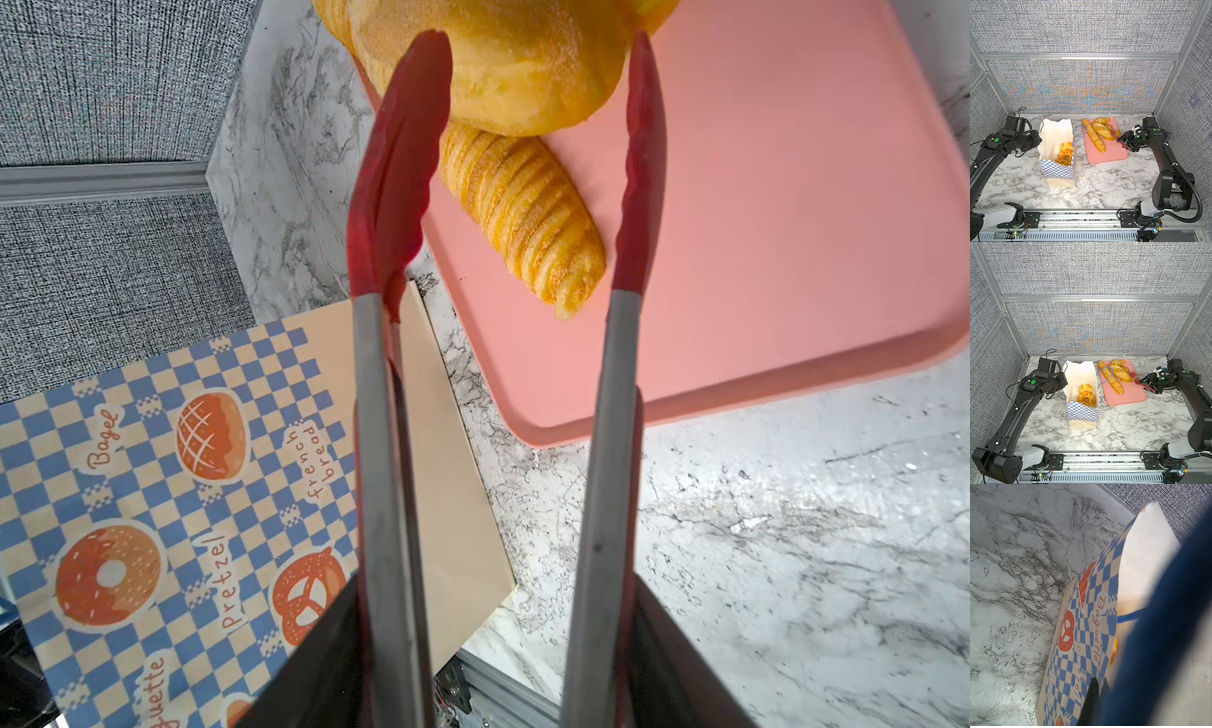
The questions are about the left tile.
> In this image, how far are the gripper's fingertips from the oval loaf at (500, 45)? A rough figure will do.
176mm away.
